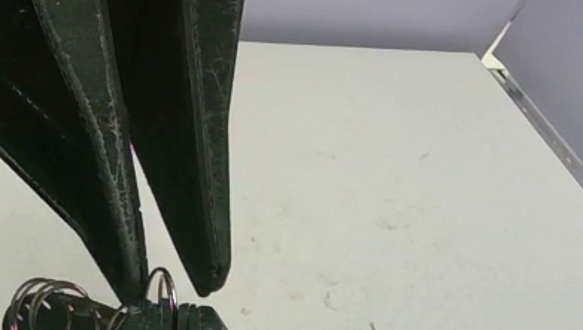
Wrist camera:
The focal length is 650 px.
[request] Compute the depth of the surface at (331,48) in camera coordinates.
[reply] 0.840 metres
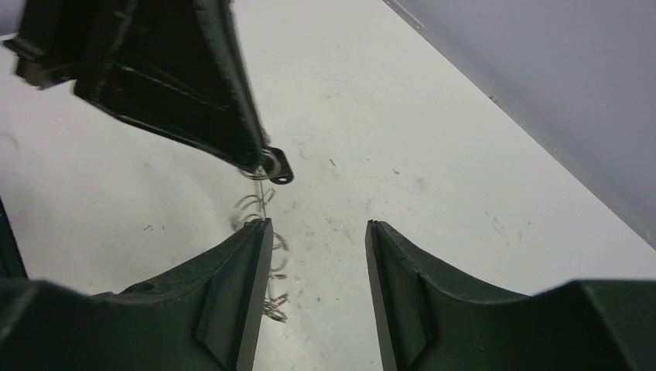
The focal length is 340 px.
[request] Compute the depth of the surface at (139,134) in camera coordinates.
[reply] 0.420 metres
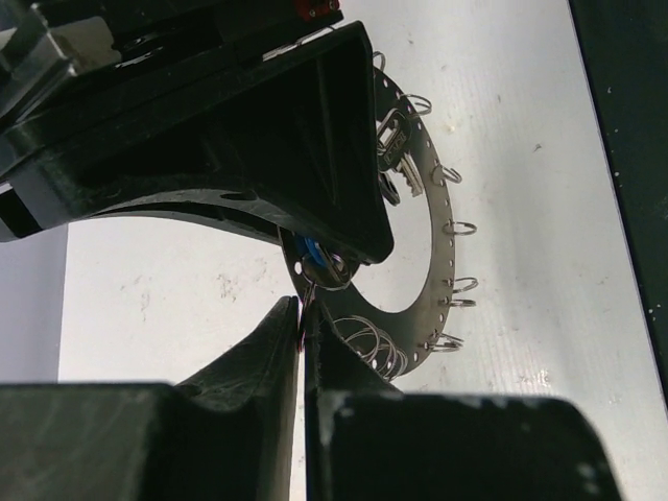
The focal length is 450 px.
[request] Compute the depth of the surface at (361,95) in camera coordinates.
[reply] 0.138 metres
